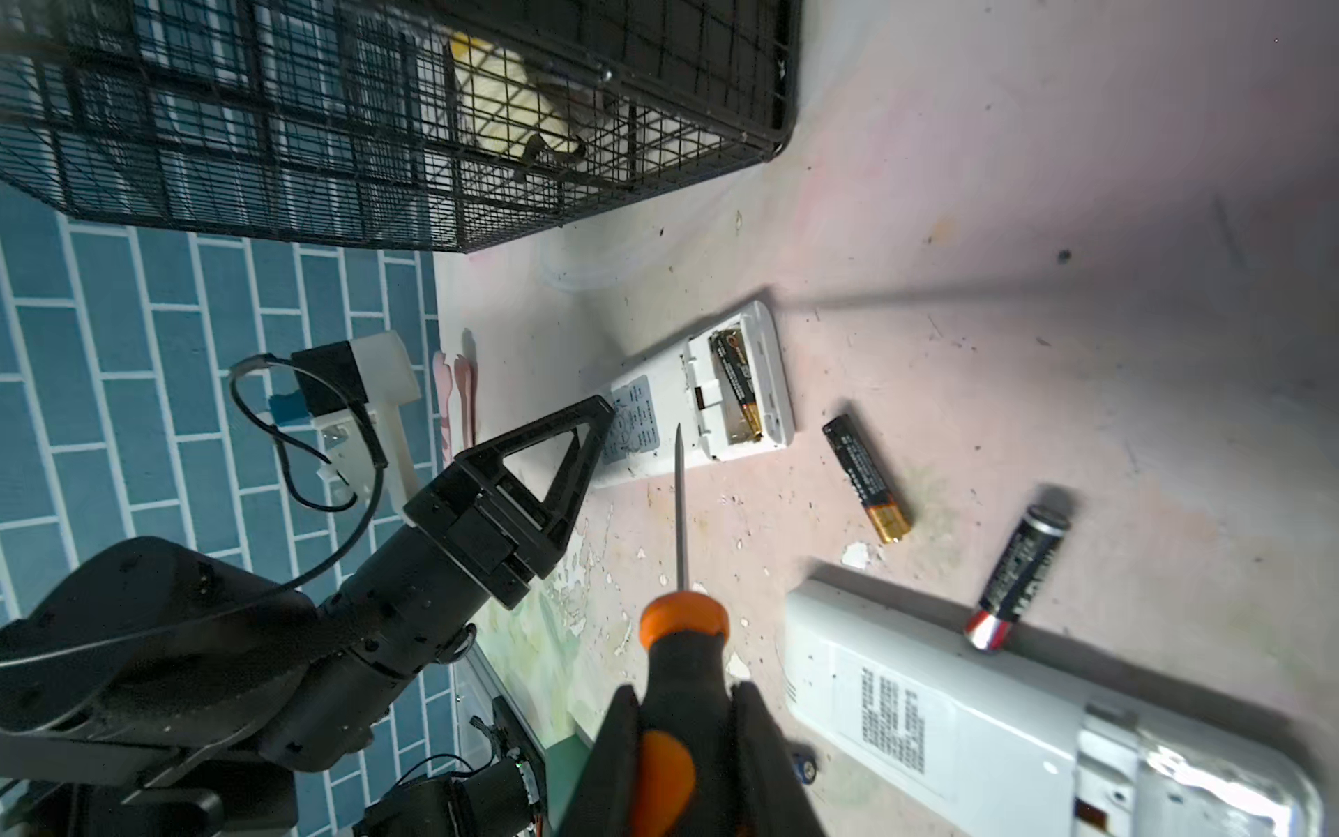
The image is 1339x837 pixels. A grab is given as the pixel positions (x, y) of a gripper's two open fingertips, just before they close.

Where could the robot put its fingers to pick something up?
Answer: [[838, 495], [909, 452]]

